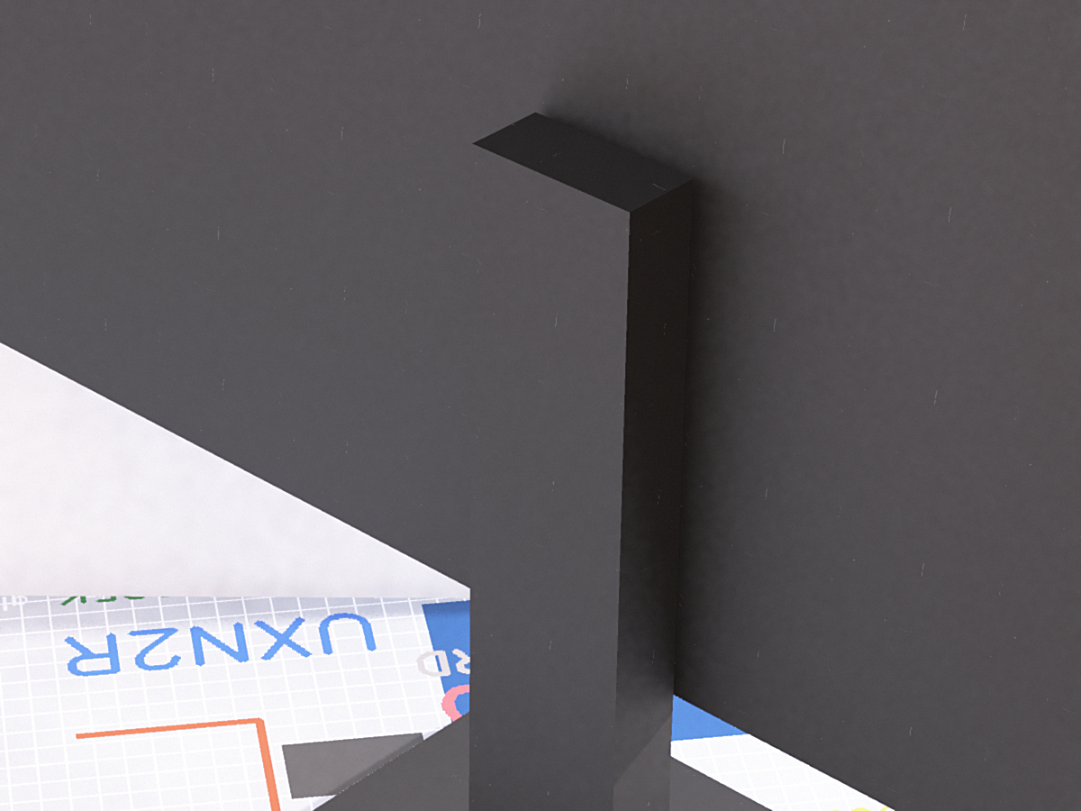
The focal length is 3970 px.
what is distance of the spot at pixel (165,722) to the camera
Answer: The spot at pixel (165,722) appears at a camera distance of 129.8 centimeters.
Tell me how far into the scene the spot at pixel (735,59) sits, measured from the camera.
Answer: Along the camera's viewing axis, the spot at pixel (735,59) is 100.6 centimeters out.
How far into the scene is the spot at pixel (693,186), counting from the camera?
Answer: The spot at pixel (693,186) lies at roughly 103.5 centimeters from the camera.
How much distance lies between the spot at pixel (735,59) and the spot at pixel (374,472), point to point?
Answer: The direct distance between the spot at pixel (735,59) and the spot at pixel (374,472) works out to 22.2 centimeters.
